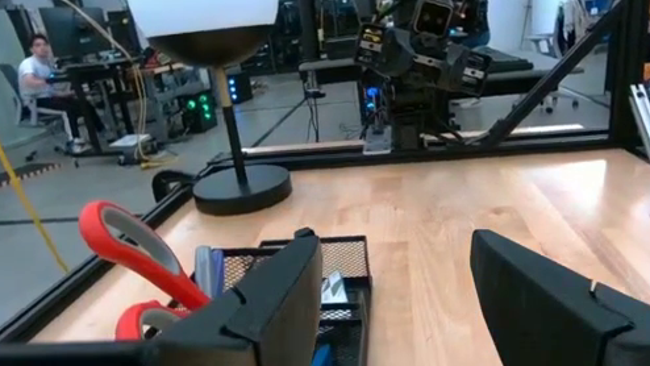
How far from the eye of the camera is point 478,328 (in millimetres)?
341

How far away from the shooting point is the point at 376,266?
1.473 feet

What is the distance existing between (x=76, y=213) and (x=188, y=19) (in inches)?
127.18

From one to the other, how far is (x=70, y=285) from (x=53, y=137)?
5.458 metres

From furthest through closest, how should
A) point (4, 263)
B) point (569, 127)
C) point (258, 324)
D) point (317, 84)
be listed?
point (4, 263) → point (317, 84) → point (569, 127) → point (258, 324)

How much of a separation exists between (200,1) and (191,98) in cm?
475.3

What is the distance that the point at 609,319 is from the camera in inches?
2.30

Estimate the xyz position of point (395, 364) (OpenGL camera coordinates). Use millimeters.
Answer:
(53, -136, -320)

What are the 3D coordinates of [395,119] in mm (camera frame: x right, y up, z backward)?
(125, 113, -745)

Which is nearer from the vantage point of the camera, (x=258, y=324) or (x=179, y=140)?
(x=258, y=324)

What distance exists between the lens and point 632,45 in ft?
2.044

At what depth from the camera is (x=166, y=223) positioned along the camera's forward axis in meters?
0.631

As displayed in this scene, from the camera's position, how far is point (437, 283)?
40.4 centimetres

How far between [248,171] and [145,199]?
2908 mm

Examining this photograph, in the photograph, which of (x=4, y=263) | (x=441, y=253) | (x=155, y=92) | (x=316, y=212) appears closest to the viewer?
(x=441, y=253)

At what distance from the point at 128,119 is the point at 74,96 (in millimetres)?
544

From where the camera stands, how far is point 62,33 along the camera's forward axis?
4273mm

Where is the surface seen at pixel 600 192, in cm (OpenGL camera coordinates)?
(36.5, -1.3, -53.7)

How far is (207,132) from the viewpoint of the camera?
504.1 centimetres

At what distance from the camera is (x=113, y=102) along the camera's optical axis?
465.8cm

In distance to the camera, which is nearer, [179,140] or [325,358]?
[325,358]

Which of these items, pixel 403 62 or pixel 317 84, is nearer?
pixel 403 62

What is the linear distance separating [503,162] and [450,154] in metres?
0.089
